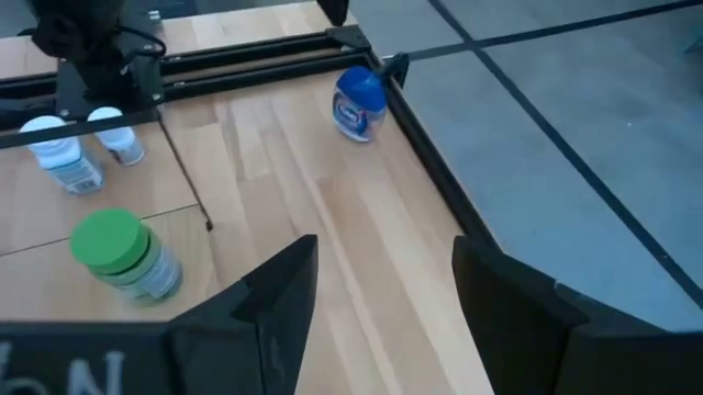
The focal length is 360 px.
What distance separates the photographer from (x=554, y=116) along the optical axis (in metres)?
1.815

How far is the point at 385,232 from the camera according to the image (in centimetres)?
43.0

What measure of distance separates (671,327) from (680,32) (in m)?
2.224

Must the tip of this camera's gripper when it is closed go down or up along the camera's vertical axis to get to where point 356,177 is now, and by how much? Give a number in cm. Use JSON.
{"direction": "up", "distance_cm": 4.4}

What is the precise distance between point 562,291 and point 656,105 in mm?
2527

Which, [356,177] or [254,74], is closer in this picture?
[356,177]

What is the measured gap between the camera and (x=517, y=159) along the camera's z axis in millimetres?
1625

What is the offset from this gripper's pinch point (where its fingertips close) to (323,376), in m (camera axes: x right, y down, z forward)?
(-0.038, 0.154, 0.232)

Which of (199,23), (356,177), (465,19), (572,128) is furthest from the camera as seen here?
(465,19)

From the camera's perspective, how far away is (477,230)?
0.428 m

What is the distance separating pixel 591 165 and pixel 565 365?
6.364 feet

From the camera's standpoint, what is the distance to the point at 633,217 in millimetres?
1516

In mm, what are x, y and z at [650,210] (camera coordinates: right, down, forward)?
(1306, 59, 1545)

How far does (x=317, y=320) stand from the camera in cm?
36.8

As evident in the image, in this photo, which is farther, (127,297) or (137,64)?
(137,64)

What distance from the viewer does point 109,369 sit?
0.115 ft

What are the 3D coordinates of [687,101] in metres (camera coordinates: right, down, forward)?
(1.877, -0.534, 1.984)

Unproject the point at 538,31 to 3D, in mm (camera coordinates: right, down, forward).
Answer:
(1177, -1045, 2233)

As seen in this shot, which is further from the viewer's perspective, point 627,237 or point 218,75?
point 627,237

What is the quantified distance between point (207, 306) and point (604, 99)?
239.8cm

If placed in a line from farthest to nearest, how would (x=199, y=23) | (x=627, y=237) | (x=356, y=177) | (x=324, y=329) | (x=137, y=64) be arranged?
(x=627, y=237) → (x=199, y=23) → (x=137, y=64) → (x=356, y=177) → (x=324, y=329)

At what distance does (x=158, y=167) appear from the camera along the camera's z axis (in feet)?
1.463

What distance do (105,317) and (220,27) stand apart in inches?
19.25

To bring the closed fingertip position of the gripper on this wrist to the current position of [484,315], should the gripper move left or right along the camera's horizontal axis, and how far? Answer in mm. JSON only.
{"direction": "right", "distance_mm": 22}

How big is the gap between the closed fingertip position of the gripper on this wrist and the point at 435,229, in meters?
0.341

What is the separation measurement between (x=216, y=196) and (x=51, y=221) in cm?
17.8

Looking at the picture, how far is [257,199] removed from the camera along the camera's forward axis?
0.437 m
